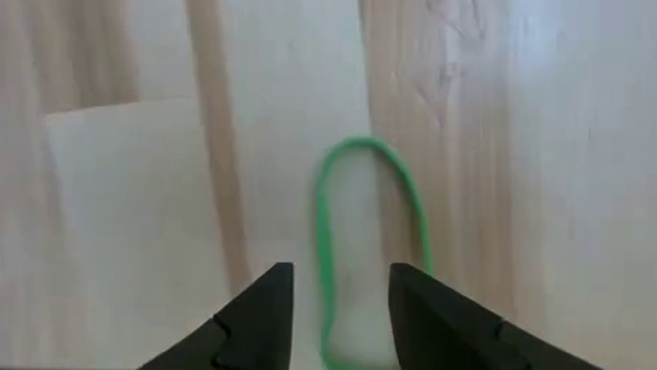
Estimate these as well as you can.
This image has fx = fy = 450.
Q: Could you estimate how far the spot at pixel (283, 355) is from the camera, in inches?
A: 3.4in.
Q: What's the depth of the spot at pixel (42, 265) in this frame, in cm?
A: 12.6cm.
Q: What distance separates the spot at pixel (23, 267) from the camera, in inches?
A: 5.0in.
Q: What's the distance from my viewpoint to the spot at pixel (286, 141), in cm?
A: 12.2cm.
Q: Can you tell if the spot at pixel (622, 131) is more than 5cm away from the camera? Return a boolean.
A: True
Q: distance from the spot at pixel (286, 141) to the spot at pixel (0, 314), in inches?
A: 4.0in.
